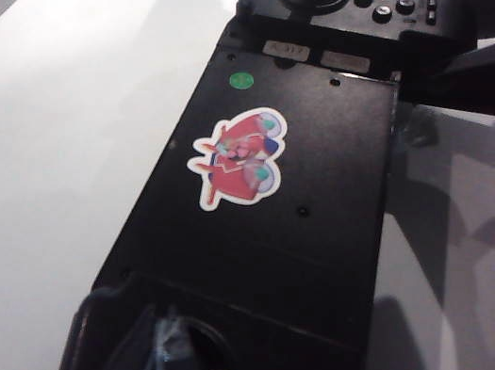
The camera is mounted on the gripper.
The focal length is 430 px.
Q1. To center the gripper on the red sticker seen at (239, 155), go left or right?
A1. Right.

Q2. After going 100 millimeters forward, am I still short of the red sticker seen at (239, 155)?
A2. Nope

